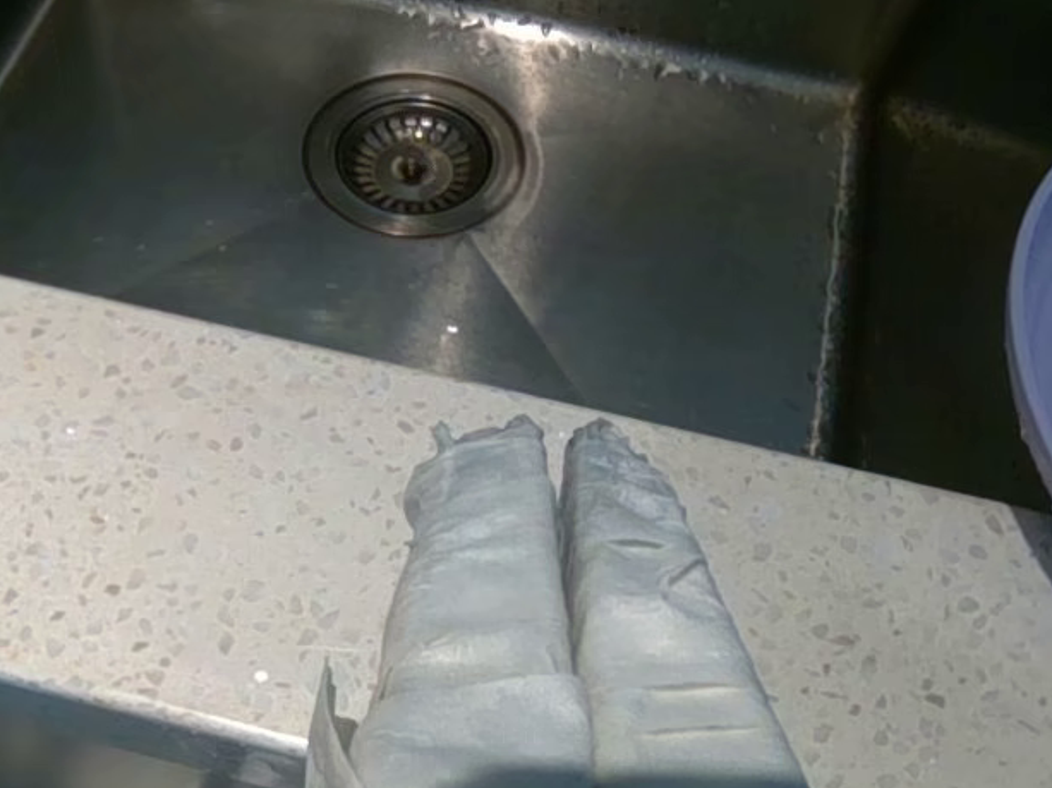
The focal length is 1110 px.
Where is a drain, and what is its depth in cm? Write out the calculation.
Location: (409, 138)
Edges: (304, 156), (520, 156)
Apparent size = 520 - 304 = 216 px
Actual size ≈ 12.3 cm
Distance from the camera = focal length · actual size / apparent size = 1110 · 12.3 / 216 = 63.2 cm
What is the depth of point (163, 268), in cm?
58.9
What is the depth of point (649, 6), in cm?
64.9
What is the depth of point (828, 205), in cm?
62.2
